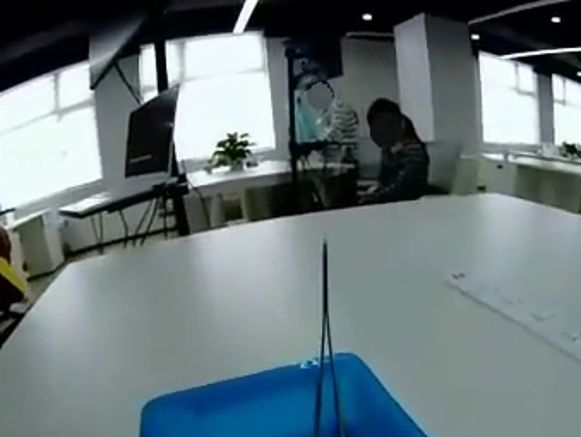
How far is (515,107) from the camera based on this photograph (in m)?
4.744

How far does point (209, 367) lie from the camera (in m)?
0.277

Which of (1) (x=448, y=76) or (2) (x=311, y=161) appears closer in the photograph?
(2) (x=311, y=161)

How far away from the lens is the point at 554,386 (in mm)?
187

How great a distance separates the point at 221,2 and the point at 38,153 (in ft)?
9.352

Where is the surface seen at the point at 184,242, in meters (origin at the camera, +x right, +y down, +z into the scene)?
(-0.219, 0.043, 0.726)

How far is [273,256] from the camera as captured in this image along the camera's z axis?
556mm

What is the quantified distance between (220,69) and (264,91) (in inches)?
25.26

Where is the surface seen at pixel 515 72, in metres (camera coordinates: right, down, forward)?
(3.396, -2.558, 4.669)

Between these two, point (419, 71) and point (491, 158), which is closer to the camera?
point (491, 158)

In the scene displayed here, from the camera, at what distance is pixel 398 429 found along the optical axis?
0.136m

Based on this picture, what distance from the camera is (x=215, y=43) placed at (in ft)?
13.716

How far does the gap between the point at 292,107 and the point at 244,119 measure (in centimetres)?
257.7

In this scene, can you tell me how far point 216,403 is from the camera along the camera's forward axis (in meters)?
0.169

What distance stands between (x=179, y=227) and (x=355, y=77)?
4.161 meters

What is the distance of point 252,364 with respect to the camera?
0.276 m

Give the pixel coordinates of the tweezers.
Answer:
(326,293)
